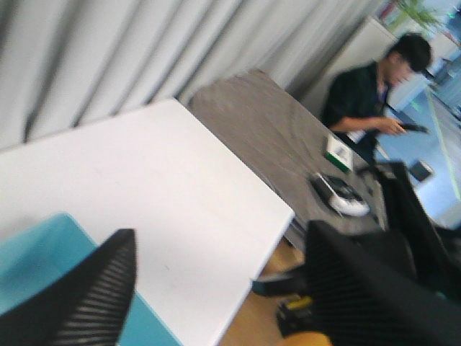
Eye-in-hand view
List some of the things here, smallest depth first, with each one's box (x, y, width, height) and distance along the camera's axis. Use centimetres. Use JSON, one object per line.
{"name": "teal plastic bin", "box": [0, 213, 181, 133], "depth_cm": 50.2}
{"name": "white and black device", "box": [311, 172, 59, 45], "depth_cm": 114.2}
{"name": "gray tablecloth", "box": [189, 71, 196, 163], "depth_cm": 130.8}
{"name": "green and white box", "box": [324, 134, 29, 38], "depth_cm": 148.7}

